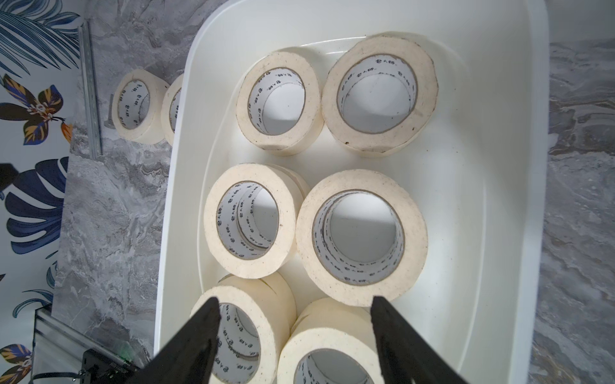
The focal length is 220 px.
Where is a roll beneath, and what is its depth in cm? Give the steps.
Location: (351, 280)
Edge pixels: (301, 257), (422, 217)
Size in the image = √((422 − 301)² + (257 − 217)²) = 127 px
Actual size ≈ 11.4 cm
Distance = focal length × actual size / size in the image = 220 × 11.4 / 127 = 19.7 cm
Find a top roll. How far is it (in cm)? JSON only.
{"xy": [282, 68], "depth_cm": 27.3}
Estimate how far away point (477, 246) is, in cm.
19.4
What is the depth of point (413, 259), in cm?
18.1
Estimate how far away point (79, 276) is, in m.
0.431
